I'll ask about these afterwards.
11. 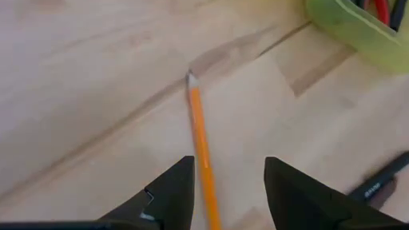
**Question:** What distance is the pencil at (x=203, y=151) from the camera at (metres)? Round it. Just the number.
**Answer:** 0.18

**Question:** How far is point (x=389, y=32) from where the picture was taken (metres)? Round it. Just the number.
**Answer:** 0.21

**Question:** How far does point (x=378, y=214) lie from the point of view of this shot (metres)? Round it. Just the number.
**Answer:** 0.06

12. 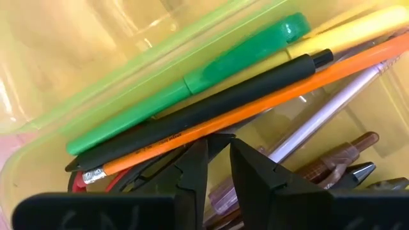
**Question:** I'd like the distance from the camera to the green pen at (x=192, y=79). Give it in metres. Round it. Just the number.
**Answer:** 0.10

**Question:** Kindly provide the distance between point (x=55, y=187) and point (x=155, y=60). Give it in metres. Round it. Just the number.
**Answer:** 0.11

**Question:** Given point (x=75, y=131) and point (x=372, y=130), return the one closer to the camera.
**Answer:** point (x=372, y=130)

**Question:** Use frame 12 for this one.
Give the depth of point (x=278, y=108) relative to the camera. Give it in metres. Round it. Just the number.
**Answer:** 0.11

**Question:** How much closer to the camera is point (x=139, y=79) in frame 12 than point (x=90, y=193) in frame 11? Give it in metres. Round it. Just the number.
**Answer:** 0.03

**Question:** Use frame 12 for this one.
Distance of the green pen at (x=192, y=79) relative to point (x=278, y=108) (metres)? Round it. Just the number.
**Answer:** 0.05

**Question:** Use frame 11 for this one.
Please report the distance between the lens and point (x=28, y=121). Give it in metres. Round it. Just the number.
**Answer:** 0.15

